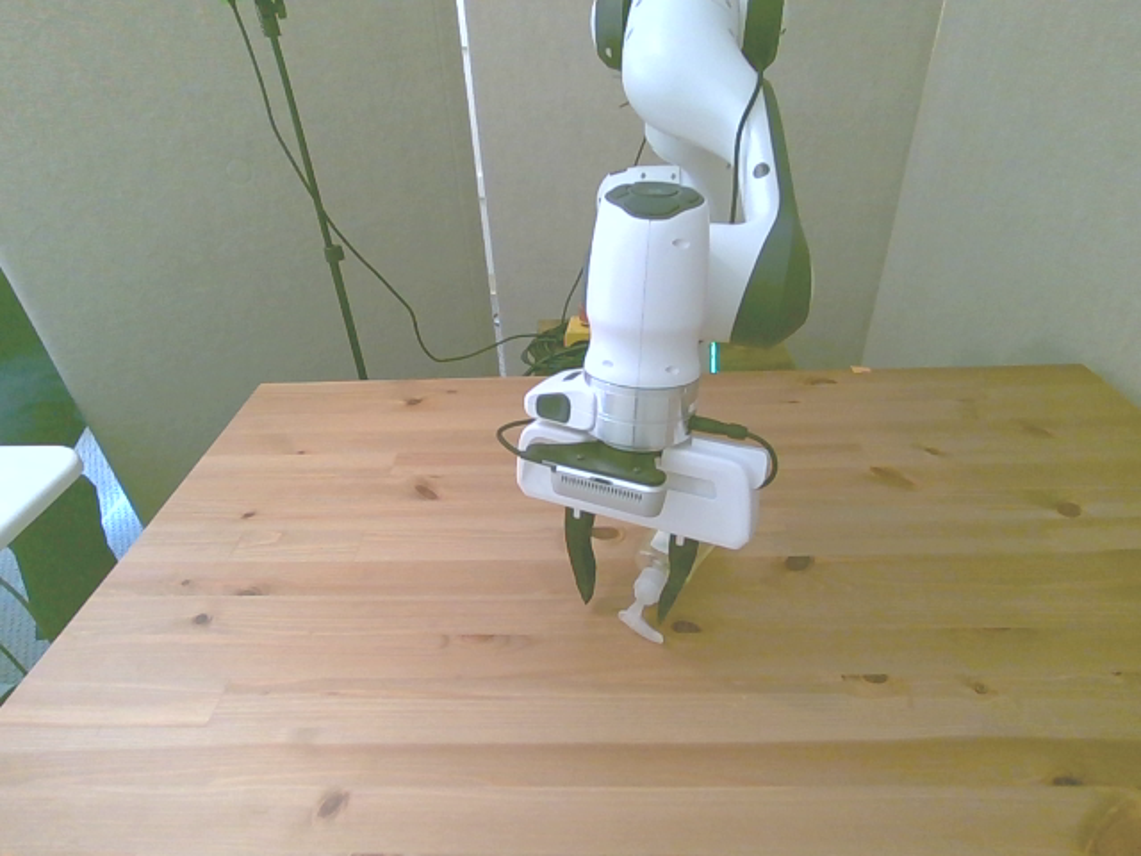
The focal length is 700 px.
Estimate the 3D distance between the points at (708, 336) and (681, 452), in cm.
10.9
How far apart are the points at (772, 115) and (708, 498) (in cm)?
33.5
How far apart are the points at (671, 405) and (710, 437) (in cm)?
4.5
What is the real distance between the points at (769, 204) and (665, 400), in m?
0.200
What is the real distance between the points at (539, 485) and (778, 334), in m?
0.230
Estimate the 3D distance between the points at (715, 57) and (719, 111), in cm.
4.4
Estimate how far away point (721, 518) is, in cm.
52.5
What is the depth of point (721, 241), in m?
0.542
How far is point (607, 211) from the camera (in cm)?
47.3
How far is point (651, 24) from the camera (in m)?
0.618
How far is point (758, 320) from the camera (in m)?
0.542
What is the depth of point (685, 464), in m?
0.523
